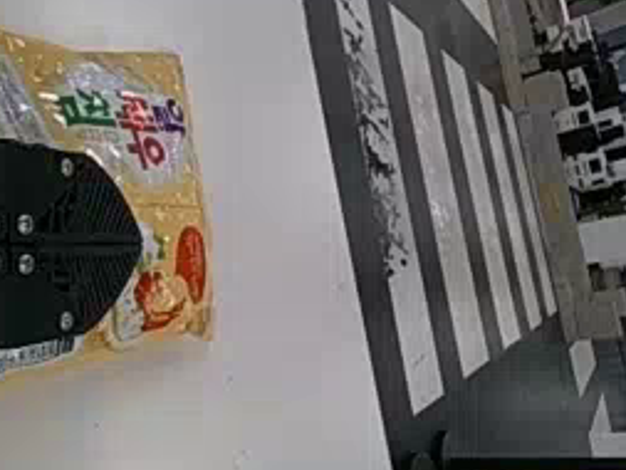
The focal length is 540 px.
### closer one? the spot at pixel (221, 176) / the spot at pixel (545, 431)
spot at pixel (221, 176)

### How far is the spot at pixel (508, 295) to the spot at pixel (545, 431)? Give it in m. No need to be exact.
1.2

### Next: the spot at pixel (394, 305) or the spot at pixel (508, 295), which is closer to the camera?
spot at pixel (394, 305)

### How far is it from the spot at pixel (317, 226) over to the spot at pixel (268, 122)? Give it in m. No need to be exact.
0.1

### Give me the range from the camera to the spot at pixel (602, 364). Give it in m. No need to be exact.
8.2

